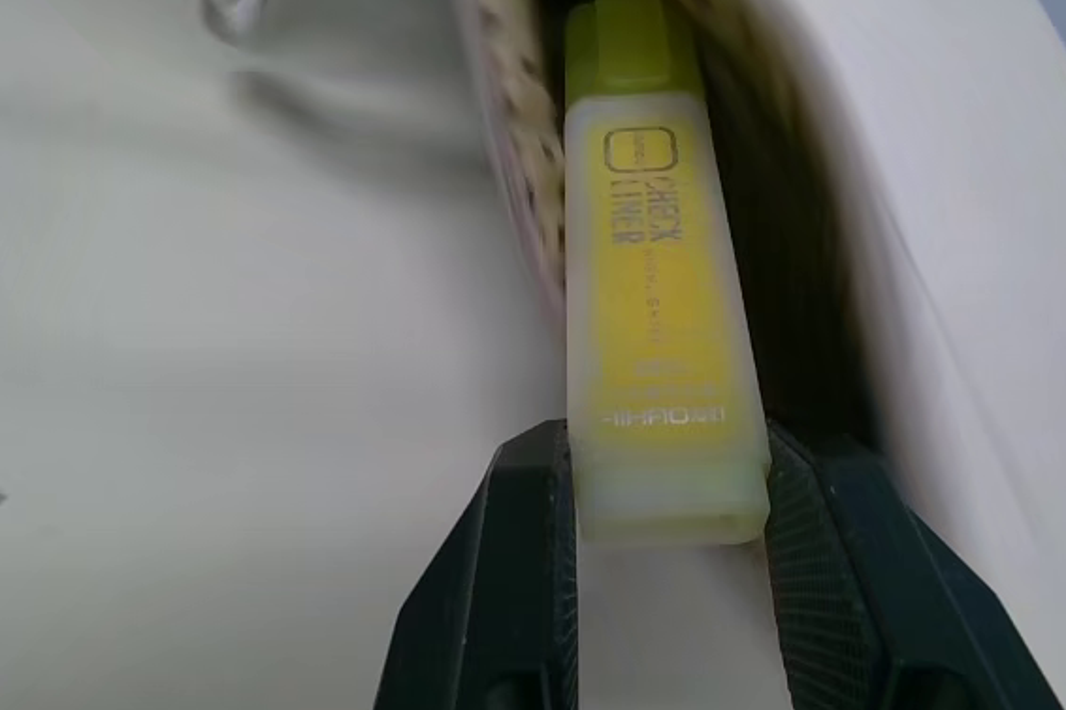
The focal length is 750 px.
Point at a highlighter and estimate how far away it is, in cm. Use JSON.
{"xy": [667, 426], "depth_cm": 9.1}
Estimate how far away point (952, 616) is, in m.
0.061
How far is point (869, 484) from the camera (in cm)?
7.3
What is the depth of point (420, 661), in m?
0.061
